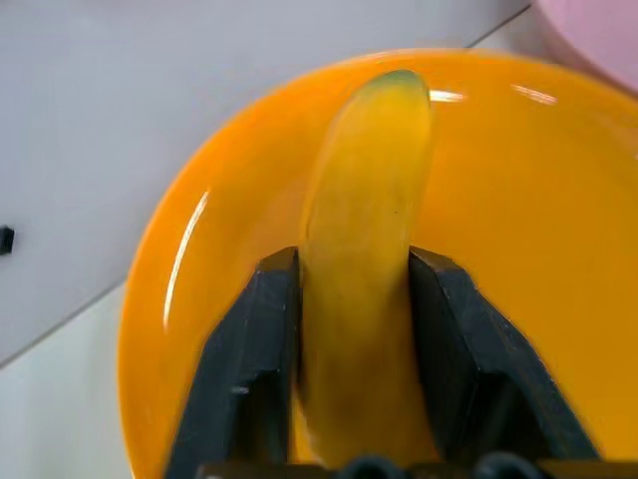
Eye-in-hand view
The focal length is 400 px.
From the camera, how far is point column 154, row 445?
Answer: approx. 12.3 centimeters
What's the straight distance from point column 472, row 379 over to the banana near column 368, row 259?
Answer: approx. 3.2 centimeters
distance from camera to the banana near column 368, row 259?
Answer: approx. 8.5 centimeters
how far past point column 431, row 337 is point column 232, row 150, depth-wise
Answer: approx. 8.4 centimeters
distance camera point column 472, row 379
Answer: approx. 6.2 centimeters
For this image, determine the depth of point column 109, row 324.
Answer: approx. 16.2 centimeters
